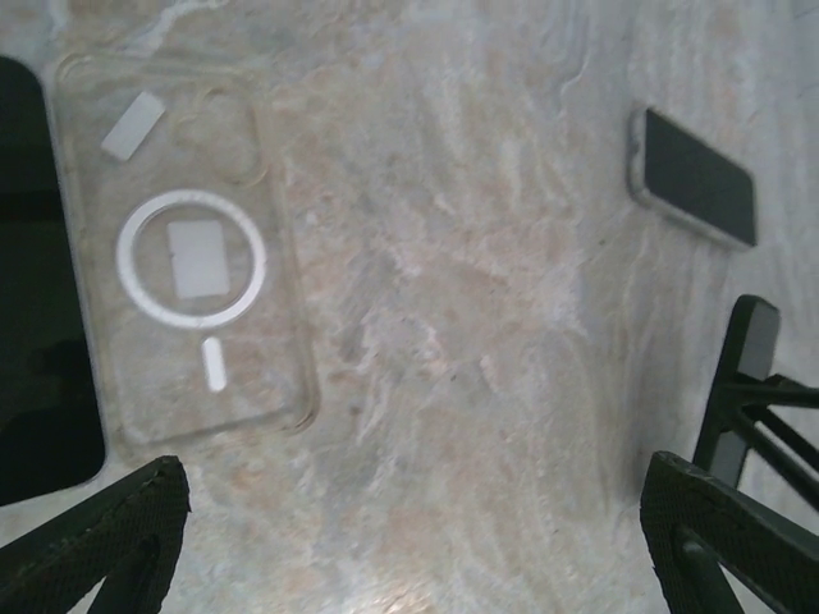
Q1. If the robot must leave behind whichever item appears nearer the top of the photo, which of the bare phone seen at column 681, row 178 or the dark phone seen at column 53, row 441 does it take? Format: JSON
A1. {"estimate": "the dark phone"}

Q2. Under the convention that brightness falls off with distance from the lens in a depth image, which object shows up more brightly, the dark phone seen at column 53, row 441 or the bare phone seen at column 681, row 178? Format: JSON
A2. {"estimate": "the dark phone"}

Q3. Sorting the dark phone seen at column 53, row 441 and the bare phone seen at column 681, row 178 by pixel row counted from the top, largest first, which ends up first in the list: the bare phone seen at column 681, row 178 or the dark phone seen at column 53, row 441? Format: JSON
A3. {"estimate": "the dark phone"}

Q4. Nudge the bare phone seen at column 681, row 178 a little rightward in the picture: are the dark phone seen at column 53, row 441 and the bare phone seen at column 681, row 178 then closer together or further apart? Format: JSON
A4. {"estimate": "further apart"}

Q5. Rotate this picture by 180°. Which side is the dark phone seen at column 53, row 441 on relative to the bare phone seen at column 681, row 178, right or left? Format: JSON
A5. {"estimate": "right"}

